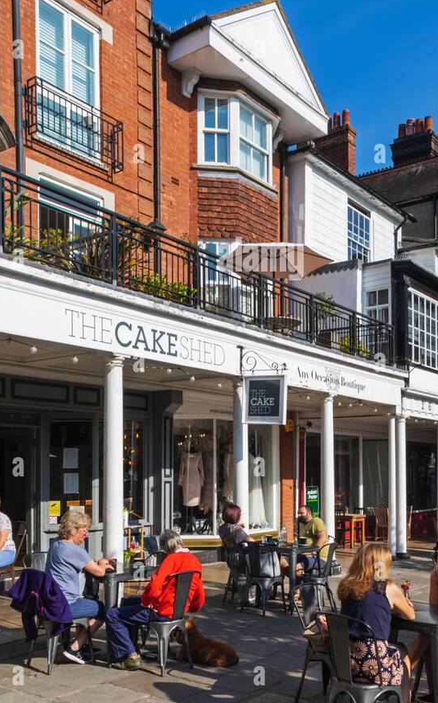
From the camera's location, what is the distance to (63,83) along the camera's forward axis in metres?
14.0

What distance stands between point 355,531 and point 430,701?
1468 cm

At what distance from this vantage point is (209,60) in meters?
16.3

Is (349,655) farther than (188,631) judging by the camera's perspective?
No

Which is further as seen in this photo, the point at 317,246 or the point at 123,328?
the point at 317,246

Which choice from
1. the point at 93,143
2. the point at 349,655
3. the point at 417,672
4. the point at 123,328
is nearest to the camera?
the point at 349,655

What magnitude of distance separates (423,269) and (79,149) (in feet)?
34.5

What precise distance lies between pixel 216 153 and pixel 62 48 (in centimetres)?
440

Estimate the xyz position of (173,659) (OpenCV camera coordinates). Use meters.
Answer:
(-0.45, 3.13, 8.56)

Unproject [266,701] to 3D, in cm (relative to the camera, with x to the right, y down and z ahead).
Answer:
(41, 298, 712)

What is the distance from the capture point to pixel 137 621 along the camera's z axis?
8.12 metres

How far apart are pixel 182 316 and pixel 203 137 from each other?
21.6ft

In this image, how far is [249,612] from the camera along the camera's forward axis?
36.6 ft

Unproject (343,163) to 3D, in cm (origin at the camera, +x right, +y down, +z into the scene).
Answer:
(363, -549, 2323)

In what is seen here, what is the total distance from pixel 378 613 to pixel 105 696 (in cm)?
263

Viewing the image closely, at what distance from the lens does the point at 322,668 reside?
7.11m

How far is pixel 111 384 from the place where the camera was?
35.8 feet

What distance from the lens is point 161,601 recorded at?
26.3ft

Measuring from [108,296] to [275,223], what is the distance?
9.15m

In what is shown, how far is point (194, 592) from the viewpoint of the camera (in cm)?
832

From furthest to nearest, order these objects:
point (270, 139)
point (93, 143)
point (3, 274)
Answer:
point (270, 139) > point (93, 143) > point (3, 274)

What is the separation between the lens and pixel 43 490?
1359cm

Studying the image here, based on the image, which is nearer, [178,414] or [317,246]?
[178,414]
